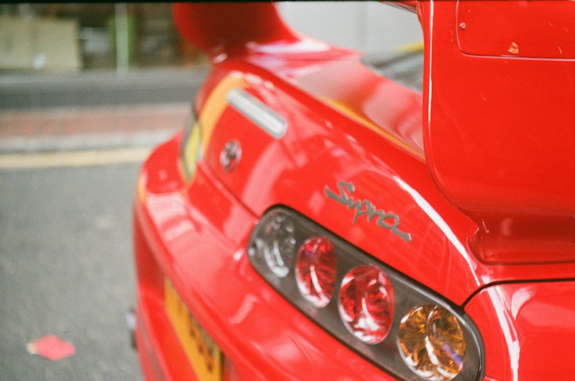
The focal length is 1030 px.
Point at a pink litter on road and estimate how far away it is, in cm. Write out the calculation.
Position in the image: (50, 347)
Edge pixels: (26, 345), (75, 350)
Span in the image = √((75 - 26)² + (350 - 345)²) = 49 px
Actual span ≈ 11.3 cm
Depth = focal length · actual span / span in the image = 1030 · 11.3 / 49 = 237.5 cm
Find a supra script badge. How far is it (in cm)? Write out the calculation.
Position in the image: (366, 210)
Edge pixels: (326, 185), (410, 237)
Span in the image = √((410 - 326)² + (237 - 185)²) = 99 px
Actual span ≈ 13.4 cm
Depth = focal length · actual span / span in the image = 1030 · 13.4 / 99 = 139.4 cm
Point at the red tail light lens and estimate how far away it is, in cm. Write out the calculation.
Position in the image: (367, 303)
Edge pixels: (363, 265), (371, 343)
Span in the image = √((371 - 363)² + (343 - 265)²) = 78 px
Actual span ≈ 10.6 cm
Depth = focal length · actual span / span in the image = 1030 · 10.6 / 78 = 140.0 cm
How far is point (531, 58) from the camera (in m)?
1.163
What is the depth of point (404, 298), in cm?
134.7
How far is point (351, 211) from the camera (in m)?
1.405
